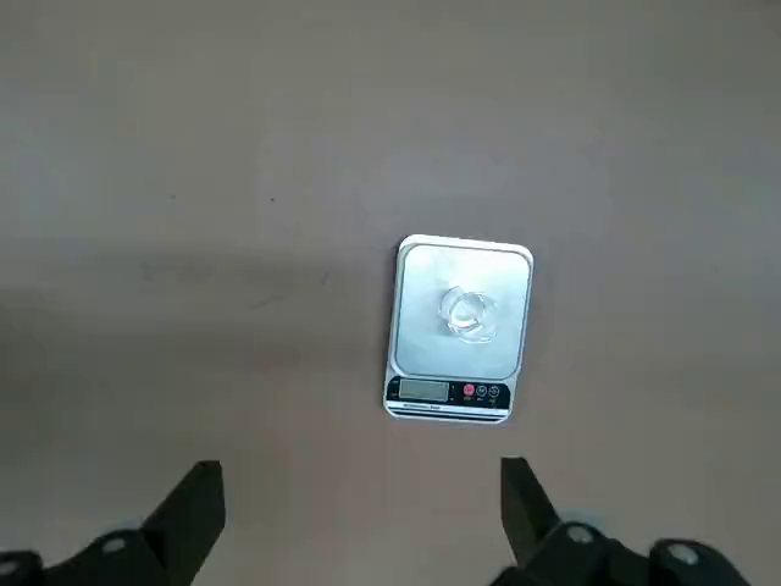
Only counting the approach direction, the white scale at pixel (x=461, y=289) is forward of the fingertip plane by 35 cm.
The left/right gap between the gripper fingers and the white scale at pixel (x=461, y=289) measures 8 cm right.
